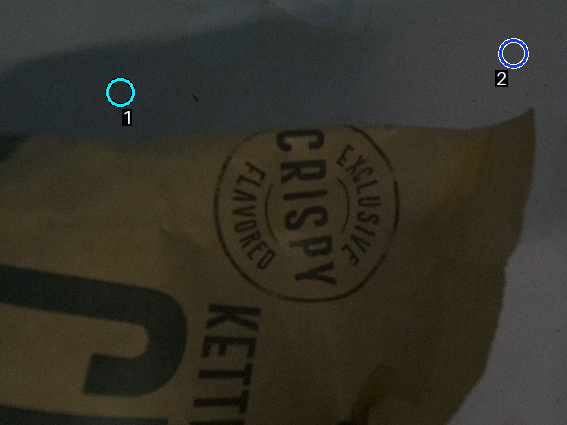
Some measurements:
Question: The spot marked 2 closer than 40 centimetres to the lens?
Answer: yes

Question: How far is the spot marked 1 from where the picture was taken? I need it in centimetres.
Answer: 21.4 centimetres

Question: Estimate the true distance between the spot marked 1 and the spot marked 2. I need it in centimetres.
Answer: 20.6 centimetres

